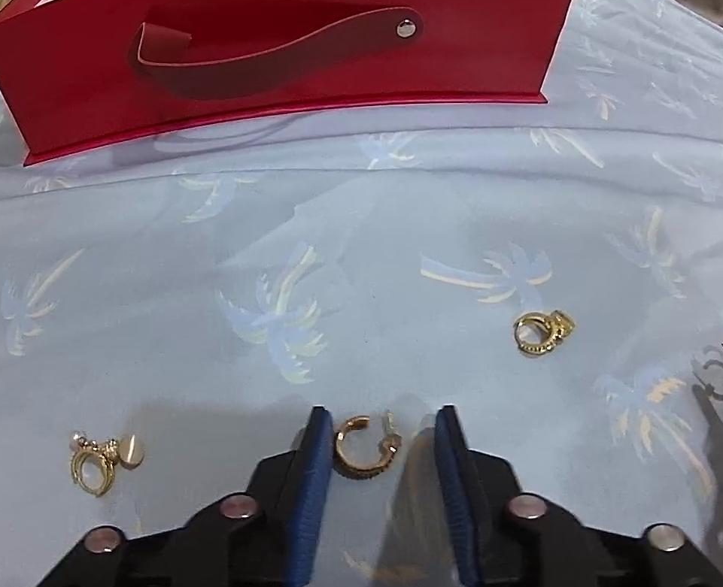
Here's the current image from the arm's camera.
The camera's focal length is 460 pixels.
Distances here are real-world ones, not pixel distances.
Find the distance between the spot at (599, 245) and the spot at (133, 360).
7.3 inches

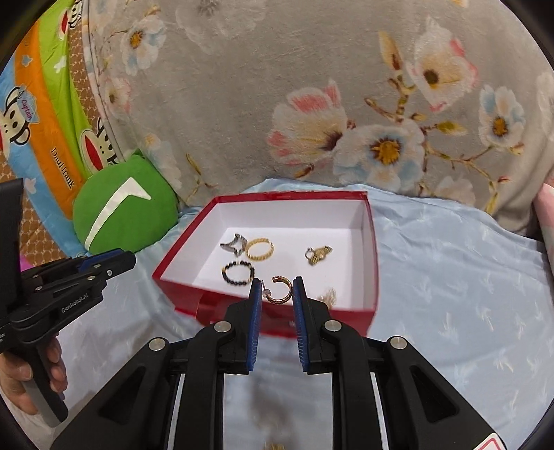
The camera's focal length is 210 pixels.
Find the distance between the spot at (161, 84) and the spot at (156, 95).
1.3 inches

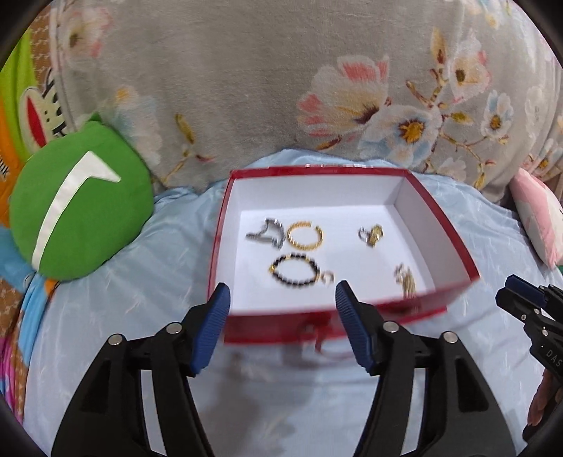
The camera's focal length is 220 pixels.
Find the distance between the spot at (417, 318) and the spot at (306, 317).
7.3 inches

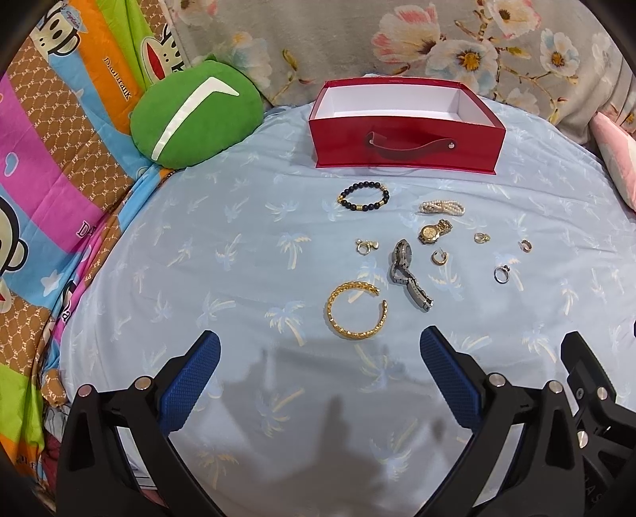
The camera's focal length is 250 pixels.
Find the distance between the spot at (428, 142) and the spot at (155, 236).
19.1 inches

